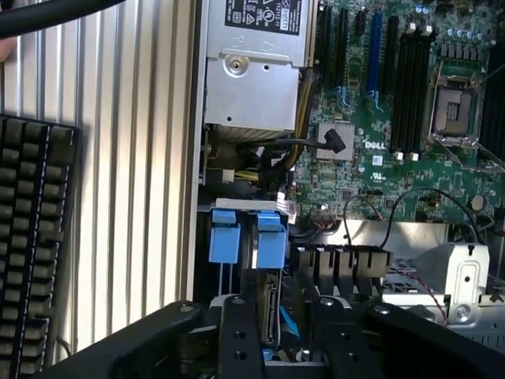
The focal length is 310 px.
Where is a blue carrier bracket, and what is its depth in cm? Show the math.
Pixel: (225, 233)
Opposite edges: (223, 263), (227, 210)
Span in the image = √((227 − 223)² + (263 − 210)²) = 53 px
Physical span ≈ 4.0 cm
Depth = focal length × physical span / span in the image = 310 × 4.0 / 53 = 23.4 cm
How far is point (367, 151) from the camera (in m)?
0.383
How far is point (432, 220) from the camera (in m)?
0.402
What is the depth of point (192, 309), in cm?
10.2
